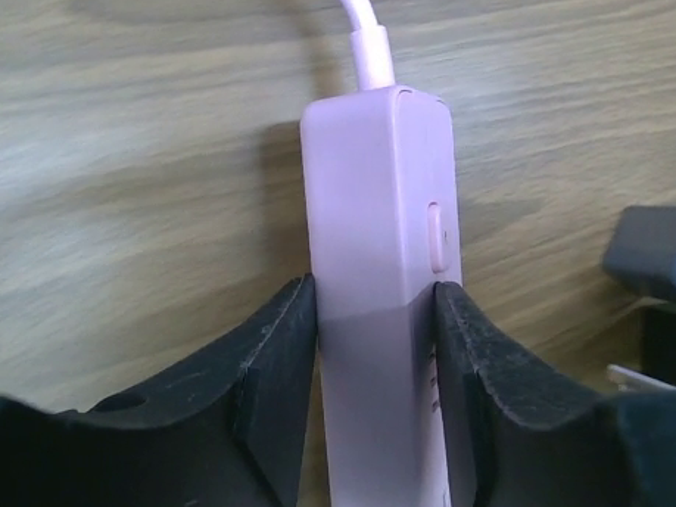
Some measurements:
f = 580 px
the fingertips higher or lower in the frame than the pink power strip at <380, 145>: lower
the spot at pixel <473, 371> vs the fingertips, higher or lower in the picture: lower
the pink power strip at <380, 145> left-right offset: right: 0.2 centimetres
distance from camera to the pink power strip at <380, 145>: 13.3 centimetres
